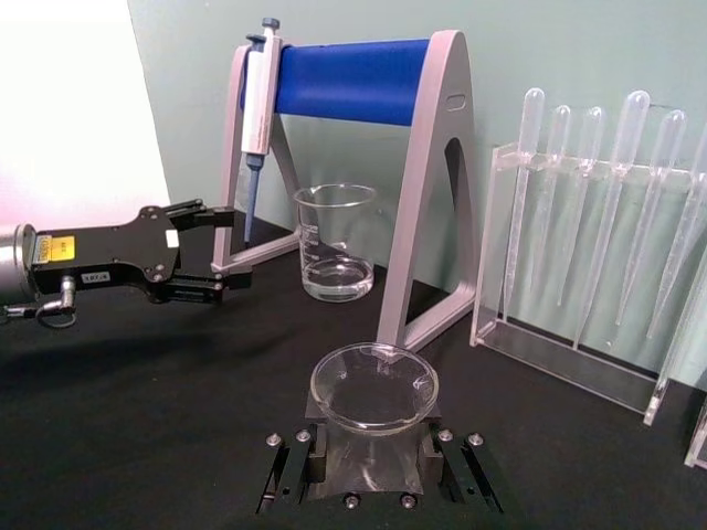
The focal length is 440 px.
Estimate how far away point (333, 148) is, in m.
0.583
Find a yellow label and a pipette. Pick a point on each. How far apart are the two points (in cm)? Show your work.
Yellow label: at (62, 245), depth ≈ 31.0 cm
Pipette: at (531, 122), depth ≈ 33.1 cm
Gap across the image ≈ 35.9 cm
Depth gap = 33.1 - 31.0 = 2.1 cm
Straight-line distance = sqrt(gap across the image^2 + depth gap^2) = sqrt(35.9^2 + 2.1^2) = 36.0 cm
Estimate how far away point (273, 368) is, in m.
0.391
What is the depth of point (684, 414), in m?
0.330
